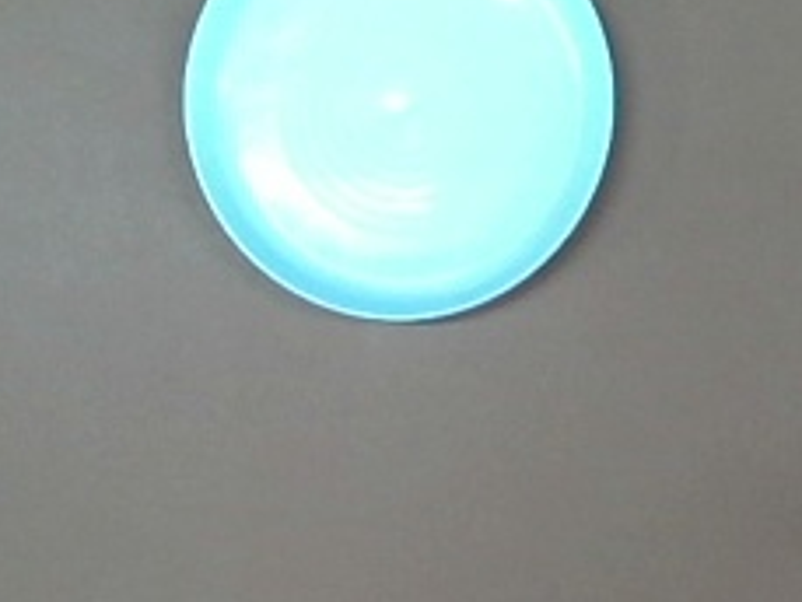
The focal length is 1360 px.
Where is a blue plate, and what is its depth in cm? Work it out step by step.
Position in the image: (397, 82)
Edges: (187, 101), (611, 101)
Size in pixels = 611 − 187 = 424 px
Physical size ≈ 18.4 cm
Depth = focal length × physical size / size in pixels = 1360 × 18.4 / 424 = 59.0 cm
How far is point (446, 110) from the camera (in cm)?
59.4
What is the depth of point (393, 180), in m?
0.598
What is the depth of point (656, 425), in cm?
61.0
